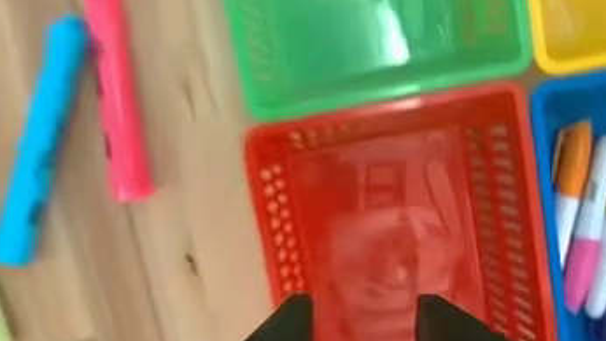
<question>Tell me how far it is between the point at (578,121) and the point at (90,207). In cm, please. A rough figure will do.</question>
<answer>Around 24 cm, point to point.</answer>
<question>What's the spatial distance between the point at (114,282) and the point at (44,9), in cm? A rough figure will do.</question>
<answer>Around 14 cm.</answer>
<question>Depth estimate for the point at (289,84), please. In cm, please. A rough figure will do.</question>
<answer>I'd estimate 27 cm.</answer>
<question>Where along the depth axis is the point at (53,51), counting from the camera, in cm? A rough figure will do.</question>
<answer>It's roughly 26 cm from the lens.</answer>
